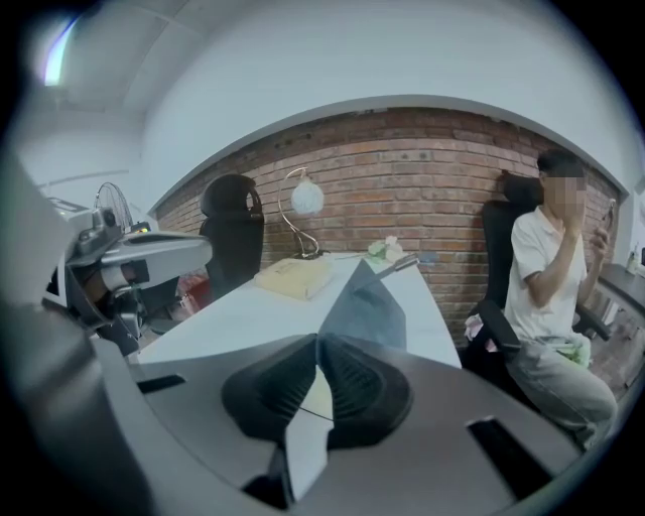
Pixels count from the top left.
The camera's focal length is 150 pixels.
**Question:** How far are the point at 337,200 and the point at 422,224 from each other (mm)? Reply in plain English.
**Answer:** Just about 428 mm.

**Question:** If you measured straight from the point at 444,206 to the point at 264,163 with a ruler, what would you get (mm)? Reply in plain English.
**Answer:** 982 mm

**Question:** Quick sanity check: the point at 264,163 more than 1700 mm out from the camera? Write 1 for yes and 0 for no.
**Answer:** 0

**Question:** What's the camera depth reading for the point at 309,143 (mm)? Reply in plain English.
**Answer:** About 666 mm from the camera.

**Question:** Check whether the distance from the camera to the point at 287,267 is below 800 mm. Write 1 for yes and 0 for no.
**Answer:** 1

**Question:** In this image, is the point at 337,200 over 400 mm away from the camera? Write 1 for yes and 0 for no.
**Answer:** 1

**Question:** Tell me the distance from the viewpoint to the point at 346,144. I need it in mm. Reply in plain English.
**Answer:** Approximately 620 mm.

